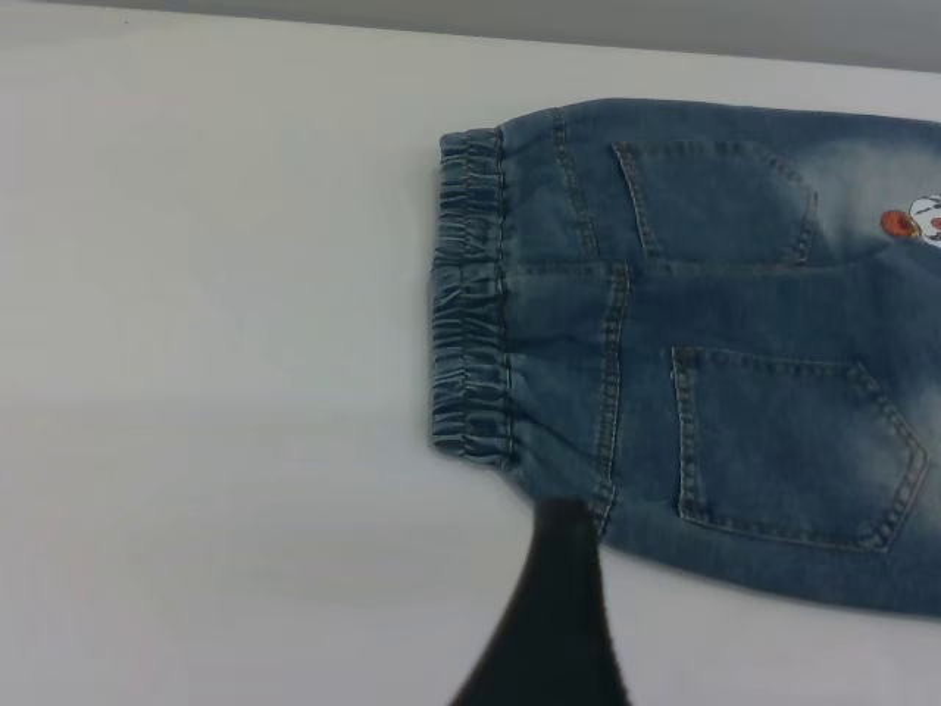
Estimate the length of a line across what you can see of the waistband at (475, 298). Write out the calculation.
True size ≈ 4.0 cm
Opposite edges: (434, 299), (501, 298)
Size in the image = √((501 - 434)² + (299 - 298)²) = 67 px
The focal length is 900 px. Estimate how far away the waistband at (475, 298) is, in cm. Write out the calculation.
Distance from the camera = focal length × true size / size in the image = 900 × 4.0 / 67 = 53.7 cm
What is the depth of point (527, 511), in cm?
47.4
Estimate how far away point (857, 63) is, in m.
0.799
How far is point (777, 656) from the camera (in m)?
0.444
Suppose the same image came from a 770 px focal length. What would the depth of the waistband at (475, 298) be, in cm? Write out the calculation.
Distance from the camera = focal length × true size / size in the image = 770 × 4.0 / 67 = 46.0 cm
